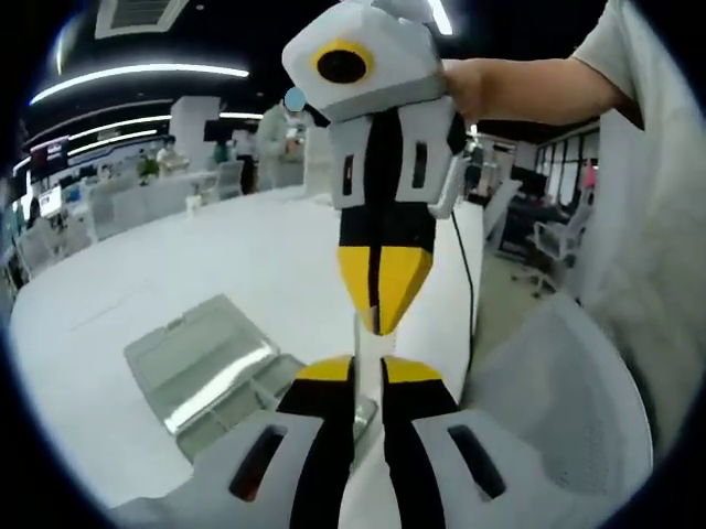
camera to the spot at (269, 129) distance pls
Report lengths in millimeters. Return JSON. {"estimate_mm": 1305}
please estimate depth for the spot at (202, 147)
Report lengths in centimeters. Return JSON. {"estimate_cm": 317.2}
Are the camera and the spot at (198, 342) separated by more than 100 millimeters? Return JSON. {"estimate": true}
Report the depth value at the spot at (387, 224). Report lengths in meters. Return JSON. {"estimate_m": 0.115}
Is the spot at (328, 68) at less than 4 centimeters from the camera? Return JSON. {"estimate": false}
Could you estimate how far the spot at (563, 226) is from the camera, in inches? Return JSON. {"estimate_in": 71.1}
